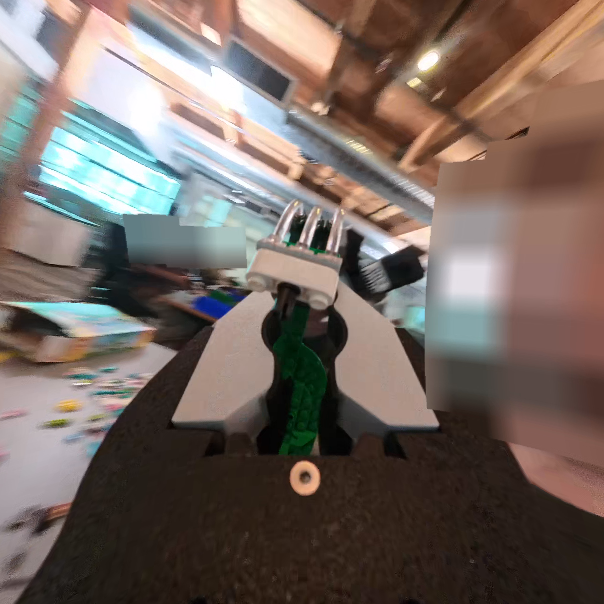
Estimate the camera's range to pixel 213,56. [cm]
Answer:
230.5
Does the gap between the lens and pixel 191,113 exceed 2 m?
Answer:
yes
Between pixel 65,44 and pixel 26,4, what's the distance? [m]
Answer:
1.522
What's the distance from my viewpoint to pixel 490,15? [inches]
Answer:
71.1
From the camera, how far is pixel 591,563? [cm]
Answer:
18.1
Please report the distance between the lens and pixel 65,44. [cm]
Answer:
259.3
